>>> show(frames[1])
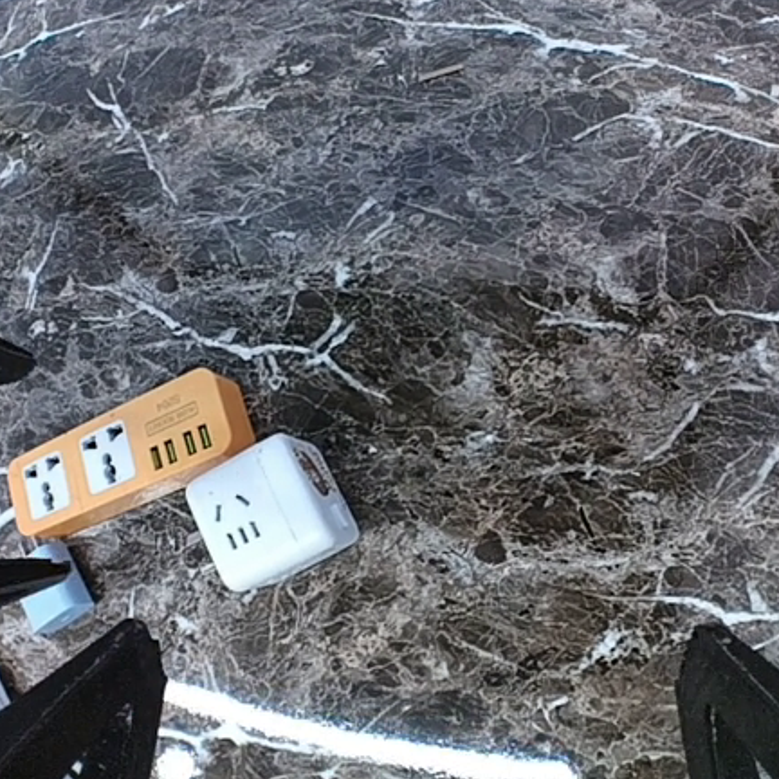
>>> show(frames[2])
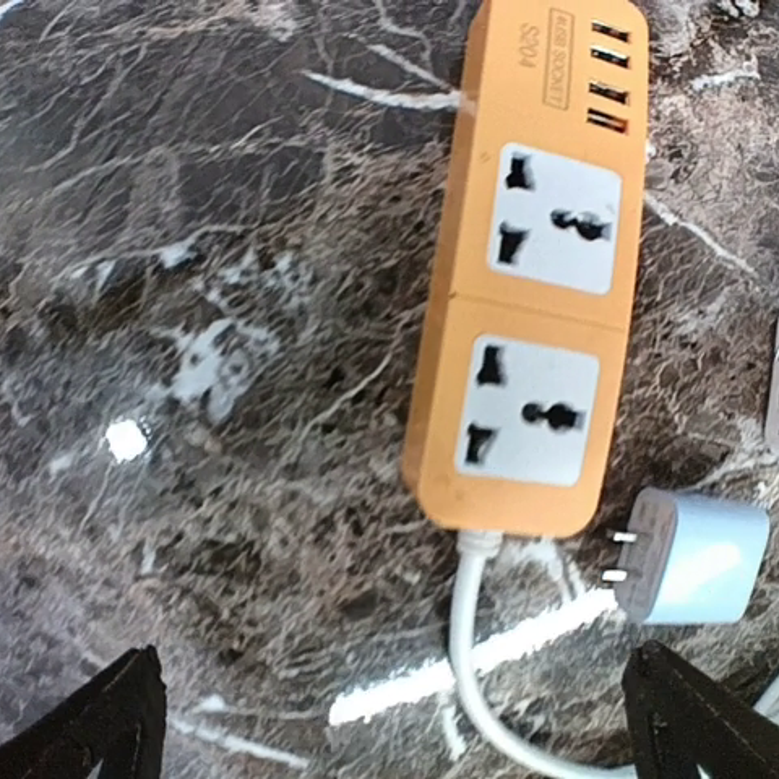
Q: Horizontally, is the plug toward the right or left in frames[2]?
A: right
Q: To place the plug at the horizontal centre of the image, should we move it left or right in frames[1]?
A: right
